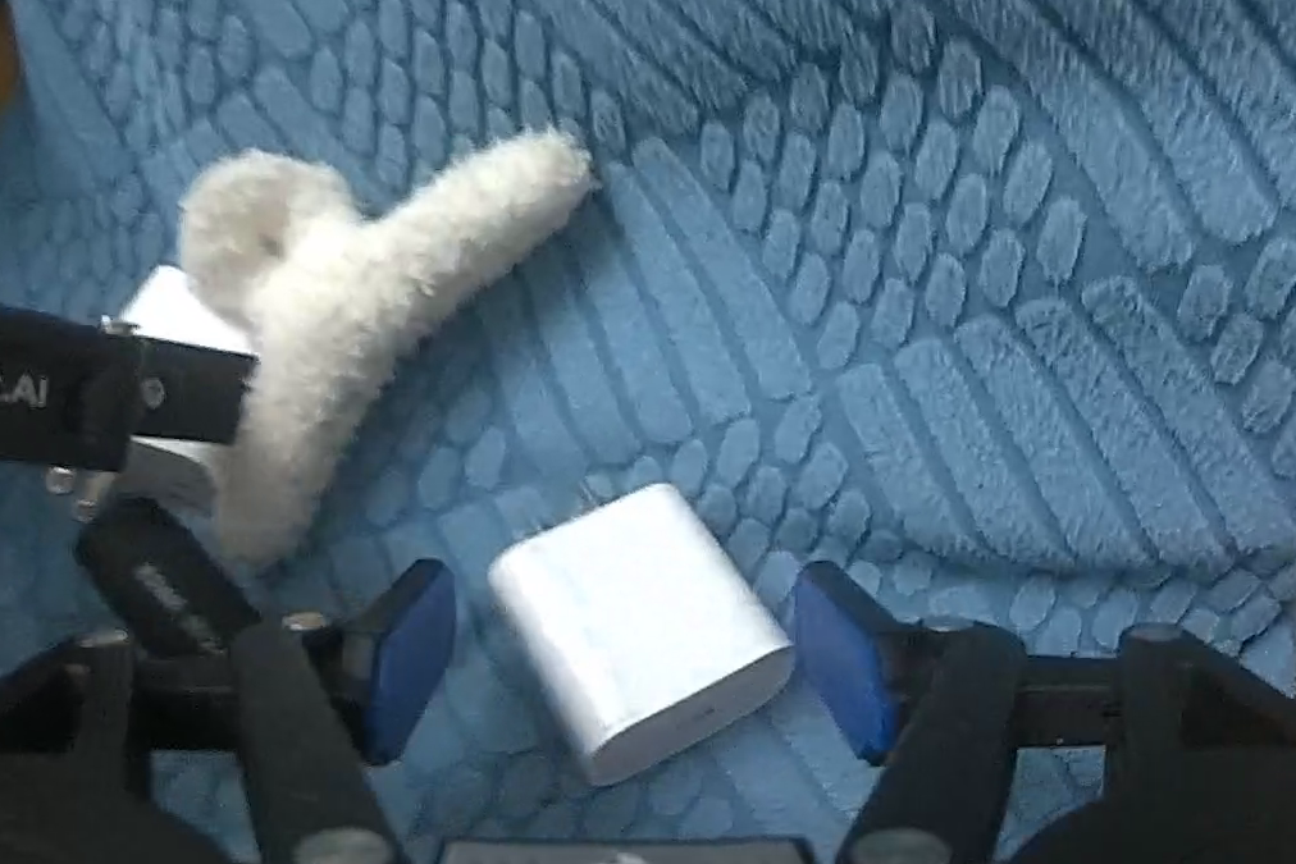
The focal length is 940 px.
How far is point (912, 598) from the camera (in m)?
0.187
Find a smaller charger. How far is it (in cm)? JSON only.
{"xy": [643, 632], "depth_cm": 16.2}
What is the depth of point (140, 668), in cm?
8.0
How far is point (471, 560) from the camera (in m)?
0.198
